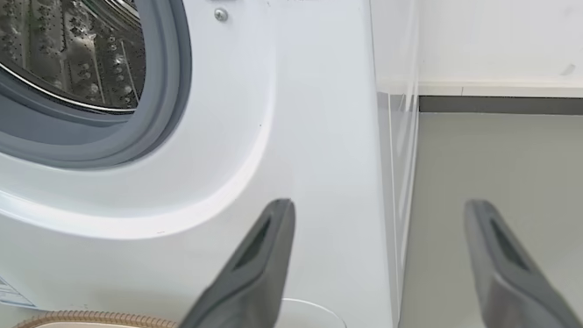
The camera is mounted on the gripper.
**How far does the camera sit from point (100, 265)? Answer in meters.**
about 0.543 m

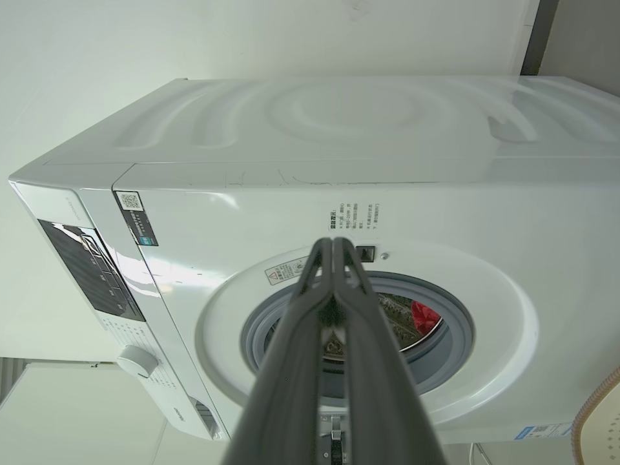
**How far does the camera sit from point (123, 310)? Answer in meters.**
about 0.423 m

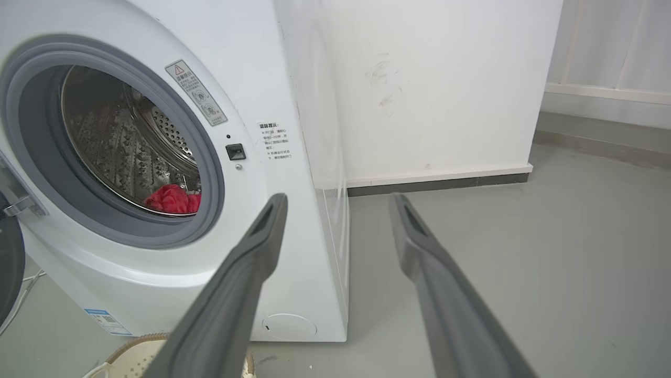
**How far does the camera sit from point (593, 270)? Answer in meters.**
about 0.613 m

